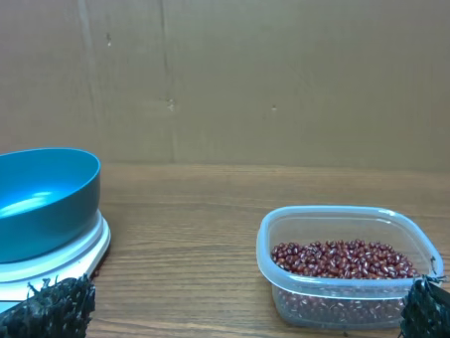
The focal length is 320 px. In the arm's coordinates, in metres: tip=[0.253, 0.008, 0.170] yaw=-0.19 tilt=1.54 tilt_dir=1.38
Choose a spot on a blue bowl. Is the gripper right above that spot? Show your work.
Blue bowl: pixel (19, 199)
Spot straight below the gripper: below the picture
Gap right in the picture ≈ -0.294 m
Gap up in the picture ≈ 0.276 m
Picture right, in the arm's axes = (cos(yaw), sin(yaw)) = (cos(-0.19), sin(-0.19)) = (0.982, -0.189)
Picture up, in the arm's axes = (-sin(yaw), cos(yaw)) = (0.189, 0.982)
Move = gap right × picture right + gap up × picture up = -0.294 × (0.982, -0.189) + 0.276 × (0.189, 0.982) = (-0.237, 0.327) m
Goal = tip + move = (0.253, 0.008) + (-0.237, 0.327) = (0.016, 0.335) m
Length of the move = √((-0.237)² + 0.327²) = 0.404 m
Lined up (within 0.02 m)? 0.404 ≥ 0.02, so no
